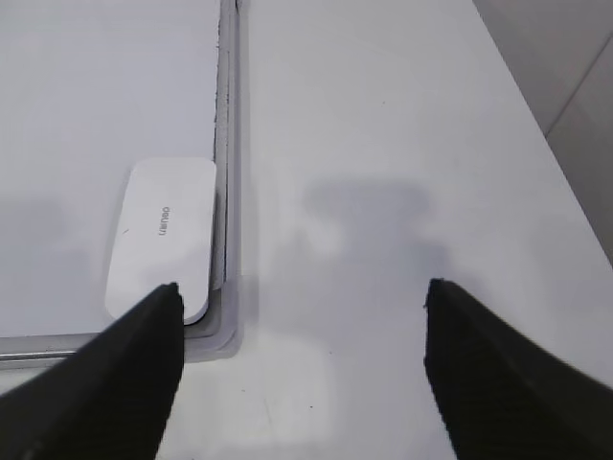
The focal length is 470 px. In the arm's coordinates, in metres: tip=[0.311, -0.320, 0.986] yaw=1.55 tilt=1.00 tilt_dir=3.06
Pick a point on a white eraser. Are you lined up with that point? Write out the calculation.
White eraser: at (163, 244)
Going straight down, the gripper lands at: (269, 429)
Gap right in the image ≈ -0.072 m
Gap up in the image ≈ 0.104 m
Image right, in the arm's axes = (cos(yaw), sin(yaw)) = (cos(1.55), sin(1.55)) = (0.021, 1.000)
Image up, in the arm's axes = (-sin(yaw), cos(yaw)) = (-1.000, 0.021)
Move = gap right * image right + gap up * image up = -0.072 * (0.021, 1.000) + 0.104 * (-1.000, 0.021) = (-0.106, -0.070) m
New position = tip + move = (0.311, -0.320) + (-0.106, -0.070) = (0.205, -0.390) m
Length of the move = sqrt((-0.106)^2 + (-0.070)^2) = 0.127 m
Lined up (within 0.02 m)? 0.127 >= 0.02, so no
